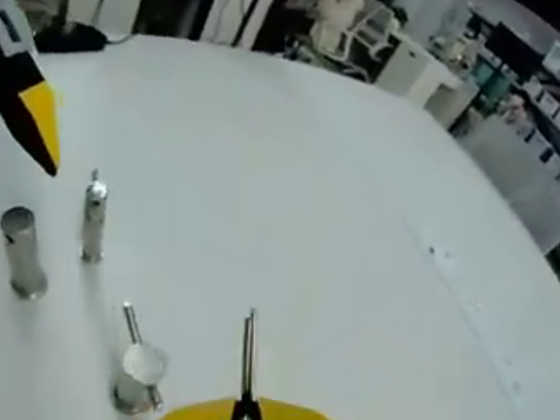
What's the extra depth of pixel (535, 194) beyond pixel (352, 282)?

19.3 inches

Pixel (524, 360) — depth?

15.1 inches

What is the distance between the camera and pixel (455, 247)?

18.8 inches

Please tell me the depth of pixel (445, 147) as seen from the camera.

32.4 inches

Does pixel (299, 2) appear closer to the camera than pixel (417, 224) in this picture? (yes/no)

no

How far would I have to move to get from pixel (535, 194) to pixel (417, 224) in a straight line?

25.5 inches

